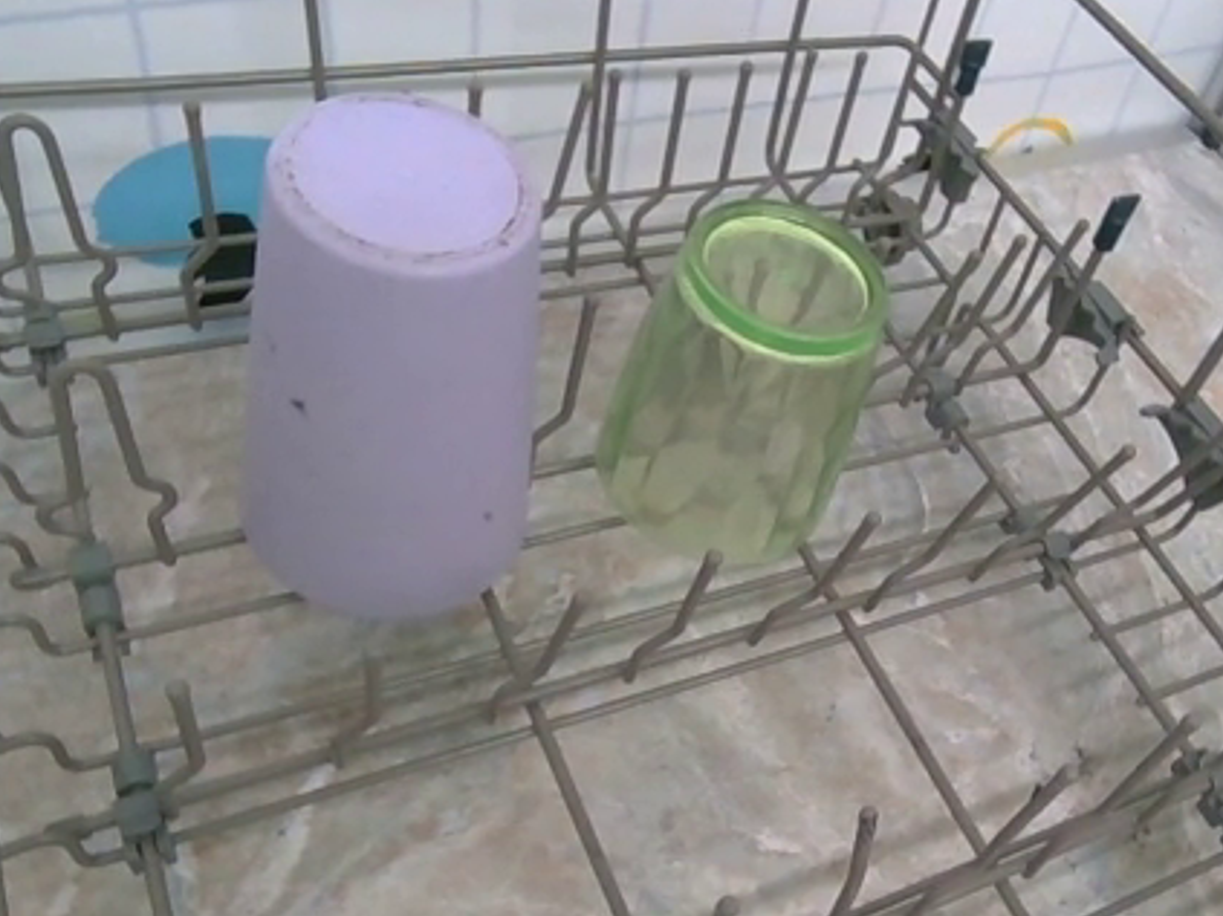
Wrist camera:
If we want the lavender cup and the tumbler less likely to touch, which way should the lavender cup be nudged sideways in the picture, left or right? left
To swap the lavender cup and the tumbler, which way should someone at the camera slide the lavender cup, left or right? right
